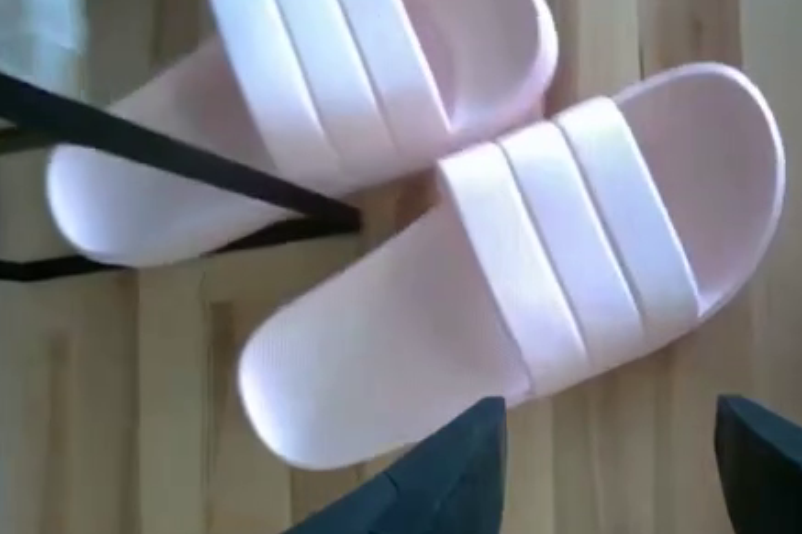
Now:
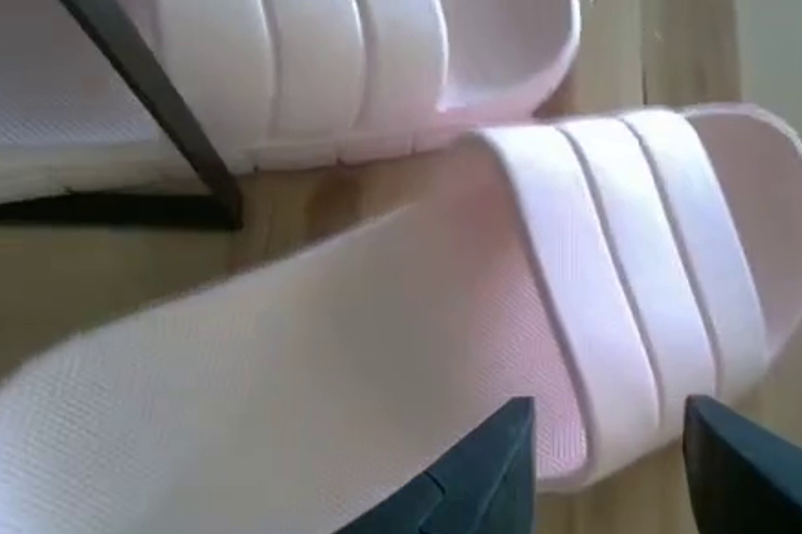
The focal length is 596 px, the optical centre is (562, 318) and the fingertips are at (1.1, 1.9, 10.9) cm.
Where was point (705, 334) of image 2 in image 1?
[625, 288]
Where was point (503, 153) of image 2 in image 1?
[450, 180]
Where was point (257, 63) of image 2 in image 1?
[322, 145]
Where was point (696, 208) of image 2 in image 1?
[618, 184]
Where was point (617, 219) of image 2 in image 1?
[540, 205]
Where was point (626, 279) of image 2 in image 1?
[550, 254]
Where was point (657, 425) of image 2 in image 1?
[587, 358]
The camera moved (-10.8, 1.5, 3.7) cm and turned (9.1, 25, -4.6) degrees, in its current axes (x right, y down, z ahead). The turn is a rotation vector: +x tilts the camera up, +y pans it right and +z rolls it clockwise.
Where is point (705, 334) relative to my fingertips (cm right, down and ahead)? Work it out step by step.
Match in image 1: (625, 288)
Lens distortion: small
Without the rotation = (625, 288) rotated by (-9.1, -25, 4.6) degrees = (355, 380)
Disparity in x = 355 - 705 = -350 px
Pixels from centre = 355 - 562 = -207 px
Depth = (focal length × move right - pixels from centre × move ahead) / disparity = (596 × (-10.8) - (-207) × 3.7) / (-350) = (-6436.8 - (-765.9)) / (-350) = -5670.9 / (-350) = 16.2 cm
Right of the camera = (x - centre x) × depth / focal length = (705 - 562) × 16.2 / 596 = 3.9 cm
Down from the camera = (y - centre y) × depth / focal length = (334 - 318) × 16.2 / 596 = 0.4 cm
From the fingertips = (right, down, depth) - fingertips = (3.9, 0.4, 16.2) - (1.1, 1.9, 10.9) = (2.8, -1.5, 5.3) cm
Between the fingers? no
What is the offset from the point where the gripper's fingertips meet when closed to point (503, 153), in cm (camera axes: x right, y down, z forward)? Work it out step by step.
Match in image 1: (450, 180)
Lens distortion: small
Without the rotation = (450, 180) rotated by (-9.1, -25, 4.6) degrees = (154, 239)
Disparity in x = 154 - 503 = -349 px
Pixels from centre = 154 - 562 = -408 px
Depth = (focal length × move right - pixels from centre × move ahead) / disparity = (596 × (-10.8) - (-408) × 3.7) / (-349) = (-6436.8 - (-1509.6)) / (-349) = -4927.2 / (-349) = 14.1 cm
Right of the camera = (x - centre x) × depth / focal length = (503 - 562) × 14.1 / 596 = -1.4 cm
Down from the camera = (y - centre y) × depth / focal length = (153 - 318) × 14.1 / 596 = -3.9 cm
From the fingertips = (right, down, depth) - fingertips = (-1.4, -3.9, 14.1) - (1.1, 1.9, 10.9) = (-2.5, -5.8, 3.2) cm
Between the fingers? no
